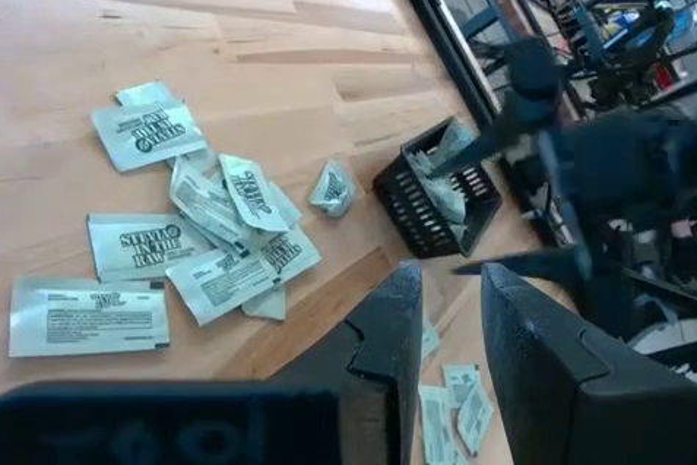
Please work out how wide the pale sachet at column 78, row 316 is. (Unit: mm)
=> 33 mm
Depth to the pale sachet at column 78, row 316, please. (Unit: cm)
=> 20.8 cm
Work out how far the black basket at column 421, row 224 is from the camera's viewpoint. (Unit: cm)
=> 43.0 cm
